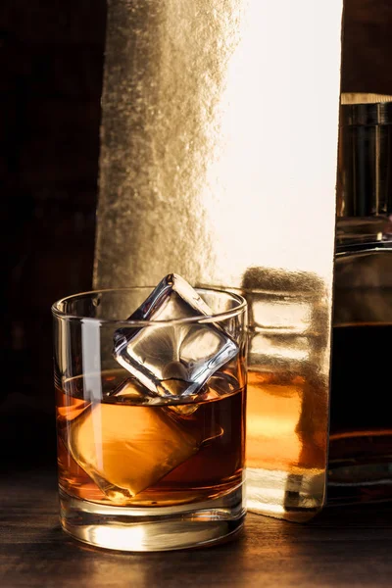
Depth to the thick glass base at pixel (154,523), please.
That's 25.2 in.
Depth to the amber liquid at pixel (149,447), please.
That's 24.9 in.
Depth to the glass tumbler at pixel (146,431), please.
That's 24.9 in.
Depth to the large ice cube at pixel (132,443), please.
That's 25.0 in.
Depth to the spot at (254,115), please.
That's 26.7 in.
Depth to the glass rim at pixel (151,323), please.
That's 24.9 in.
